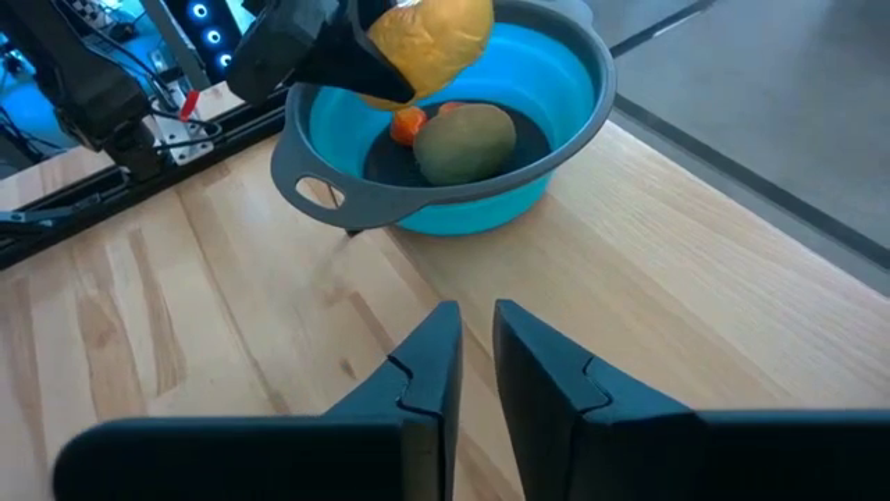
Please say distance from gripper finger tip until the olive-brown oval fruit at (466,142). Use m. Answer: 0.198
